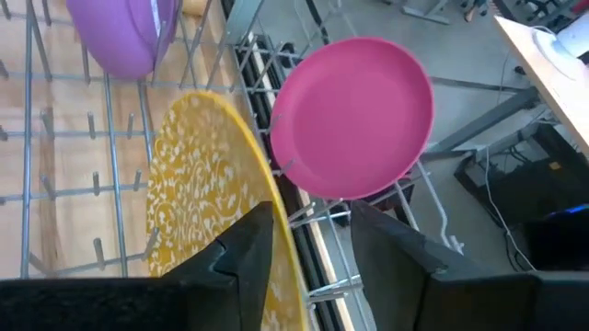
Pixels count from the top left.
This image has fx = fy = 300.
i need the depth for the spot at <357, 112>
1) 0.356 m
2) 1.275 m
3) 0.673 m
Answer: 1)
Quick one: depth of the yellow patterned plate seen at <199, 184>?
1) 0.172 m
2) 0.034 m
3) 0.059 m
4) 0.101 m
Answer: 1)
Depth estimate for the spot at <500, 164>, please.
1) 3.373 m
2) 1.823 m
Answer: 2)
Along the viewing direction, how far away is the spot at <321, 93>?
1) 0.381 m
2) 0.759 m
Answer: 1)
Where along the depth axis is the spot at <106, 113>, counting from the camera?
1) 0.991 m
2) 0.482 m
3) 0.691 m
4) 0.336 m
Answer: 4)
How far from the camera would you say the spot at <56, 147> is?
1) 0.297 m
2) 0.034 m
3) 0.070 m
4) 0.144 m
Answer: 1)
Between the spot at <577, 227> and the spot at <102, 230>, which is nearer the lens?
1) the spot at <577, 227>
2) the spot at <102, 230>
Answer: 2)
